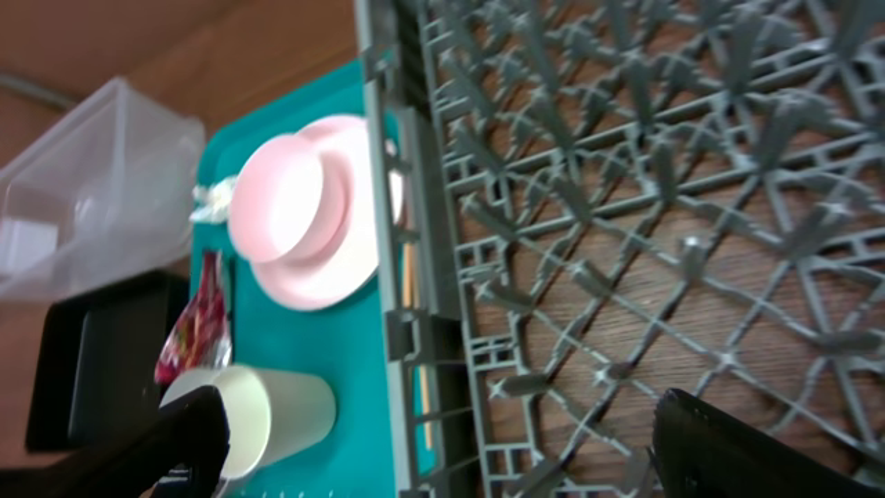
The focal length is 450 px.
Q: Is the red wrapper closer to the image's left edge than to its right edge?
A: yes
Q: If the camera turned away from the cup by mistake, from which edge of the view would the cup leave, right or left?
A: left
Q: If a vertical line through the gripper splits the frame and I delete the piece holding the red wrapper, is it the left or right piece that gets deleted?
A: left
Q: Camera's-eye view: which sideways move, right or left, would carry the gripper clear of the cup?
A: right
